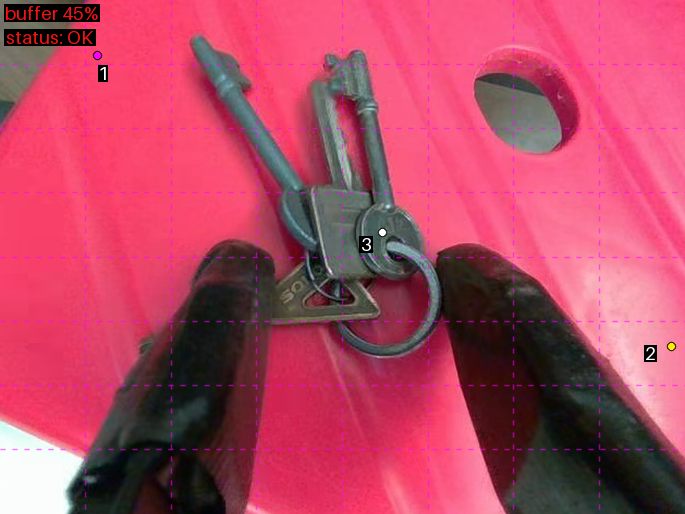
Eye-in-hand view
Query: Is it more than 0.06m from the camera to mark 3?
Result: Yep
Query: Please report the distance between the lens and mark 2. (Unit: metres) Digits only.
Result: 0.108
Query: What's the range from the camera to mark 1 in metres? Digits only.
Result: 0.114
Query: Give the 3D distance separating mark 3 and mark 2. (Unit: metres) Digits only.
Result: 0.077
